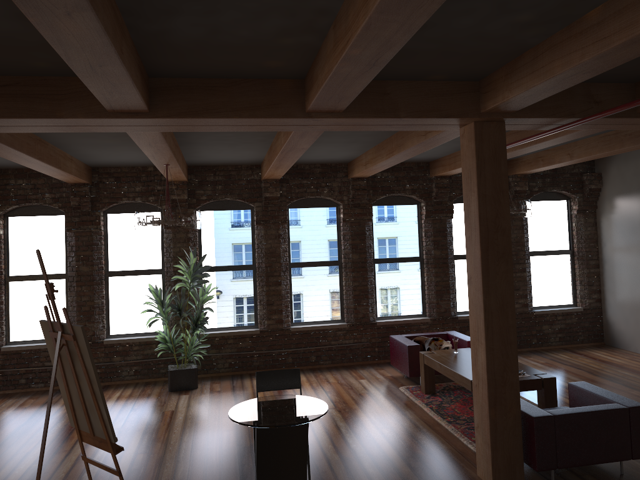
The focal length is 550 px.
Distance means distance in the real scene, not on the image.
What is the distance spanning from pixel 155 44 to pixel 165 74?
0.62m

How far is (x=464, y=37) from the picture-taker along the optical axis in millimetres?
3561

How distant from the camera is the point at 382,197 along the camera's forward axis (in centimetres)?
948

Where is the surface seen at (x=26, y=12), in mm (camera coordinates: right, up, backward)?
(-1217, 838, -2296)

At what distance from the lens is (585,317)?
1009 cm

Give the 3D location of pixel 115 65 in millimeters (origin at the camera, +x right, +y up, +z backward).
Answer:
(-1115, 811, -3025)

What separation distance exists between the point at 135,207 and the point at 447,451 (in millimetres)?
6022

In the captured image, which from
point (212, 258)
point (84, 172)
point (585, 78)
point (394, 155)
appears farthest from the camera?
point (212, 258)

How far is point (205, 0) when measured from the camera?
2.86m

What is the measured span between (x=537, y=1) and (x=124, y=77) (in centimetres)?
238

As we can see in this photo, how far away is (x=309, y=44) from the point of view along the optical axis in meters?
3.56

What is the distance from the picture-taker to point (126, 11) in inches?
116

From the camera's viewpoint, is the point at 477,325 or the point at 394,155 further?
the point at 394,155

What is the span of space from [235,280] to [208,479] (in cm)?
439

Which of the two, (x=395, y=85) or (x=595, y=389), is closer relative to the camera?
(x=395, y=85)

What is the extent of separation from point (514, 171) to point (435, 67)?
6090mm

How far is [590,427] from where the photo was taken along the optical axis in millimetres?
4639

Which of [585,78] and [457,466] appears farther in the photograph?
[457,466]

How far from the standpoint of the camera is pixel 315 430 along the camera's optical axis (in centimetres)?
618

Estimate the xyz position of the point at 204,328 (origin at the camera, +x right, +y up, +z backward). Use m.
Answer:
(-1.71, -1.68, -8.16)

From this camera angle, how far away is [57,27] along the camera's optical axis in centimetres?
247

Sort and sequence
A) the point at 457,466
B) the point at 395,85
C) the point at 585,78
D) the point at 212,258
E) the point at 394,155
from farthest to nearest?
the point at 212,258 → the point at 394,155 → the point at 457,466 → the point at 395,85 → the point at 585,78

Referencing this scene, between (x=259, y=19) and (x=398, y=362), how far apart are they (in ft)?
20.3
